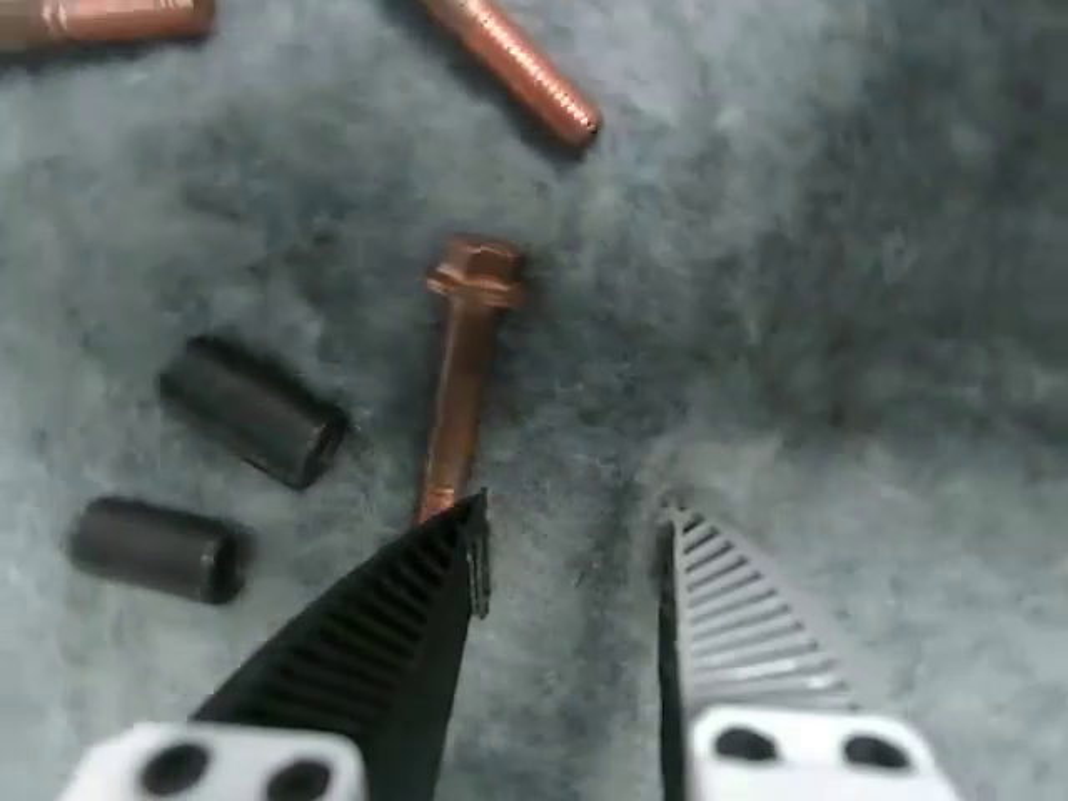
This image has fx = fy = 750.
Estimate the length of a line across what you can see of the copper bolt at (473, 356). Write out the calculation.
Physical span ≈ 4.6 cm
Endpoints: (468, 476), (478, 240)
Span in the image = sqrt((478 - 468)^2 + (476 - 240)^2) = 236 px
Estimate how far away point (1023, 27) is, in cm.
11.5
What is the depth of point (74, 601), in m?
0.186
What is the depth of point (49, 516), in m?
0.182
